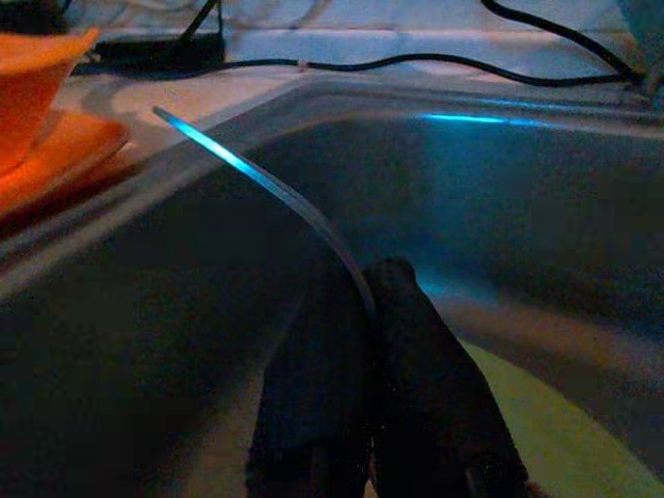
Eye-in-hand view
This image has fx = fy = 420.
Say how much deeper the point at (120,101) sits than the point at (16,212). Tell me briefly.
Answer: 7.3 inches.
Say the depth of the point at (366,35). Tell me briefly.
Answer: Approximately 14.9 inches.
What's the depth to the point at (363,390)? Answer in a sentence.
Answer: The depth is 2.4 inches.
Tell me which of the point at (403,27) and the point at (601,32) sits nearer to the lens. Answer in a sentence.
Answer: The point at (601,32) is in front.
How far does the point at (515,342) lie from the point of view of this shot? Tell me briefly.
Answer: 12.2 inches from the camera.
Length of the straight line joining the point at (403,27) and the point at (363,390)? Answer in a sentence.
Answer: I get 14.8 inches.
